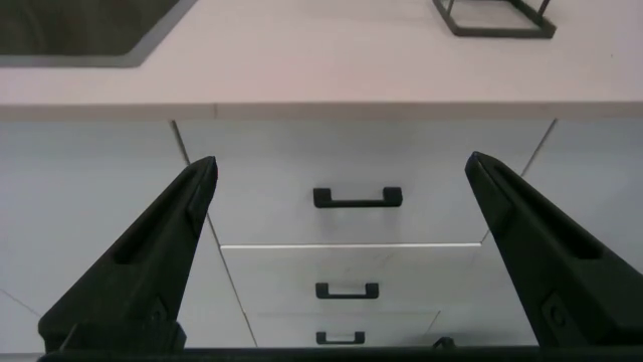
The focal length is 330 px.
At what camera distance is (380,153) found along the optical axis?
0.32 m

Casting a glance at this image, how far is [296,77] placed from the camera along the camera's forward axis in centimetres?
28.7

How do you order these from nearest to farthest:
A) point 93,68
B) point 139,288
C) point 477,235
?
point 139,288
point 93,68
point 477,235

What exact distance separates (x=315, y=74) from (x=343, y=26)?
13.3 centimetres

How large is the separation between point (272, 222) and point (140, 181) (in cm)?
15.3

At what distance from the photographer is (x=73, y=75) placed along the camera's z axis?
29.1cm

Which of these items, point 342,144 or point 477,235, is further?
point 477,235

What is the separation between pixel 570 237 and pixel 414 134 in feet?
0.75

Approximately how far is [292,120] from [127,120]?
0.453 ft

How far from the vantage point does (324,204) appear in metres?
0.35

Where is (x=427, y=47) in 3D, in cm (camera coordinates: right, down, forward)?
(11.4, -14.6, 34.0)

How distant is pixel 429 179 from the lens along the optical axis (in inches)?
13.73

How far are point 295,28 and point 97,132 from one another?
236 mm

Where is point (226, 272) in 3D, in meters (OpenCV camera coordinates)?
(-0.139, 0.128, 0.488)

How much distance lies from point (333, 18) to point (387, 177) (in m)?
0.22

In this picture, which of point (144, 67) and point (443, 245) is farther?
point (443, 245)

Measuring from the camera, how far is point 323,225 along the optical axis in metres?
0.41

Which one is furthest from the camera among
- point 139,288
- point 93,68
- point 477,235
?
point 477,235

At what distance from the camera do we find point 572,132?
304mm

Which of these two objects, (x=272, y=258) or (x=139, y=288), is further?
(x=272, y=258)

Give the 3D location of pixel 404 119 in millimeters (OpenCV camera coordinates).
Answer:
(72, -57, 273)

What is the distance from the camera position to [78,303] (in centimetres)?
6.7

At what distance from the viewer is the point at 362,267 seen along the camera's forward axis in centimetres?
47.9
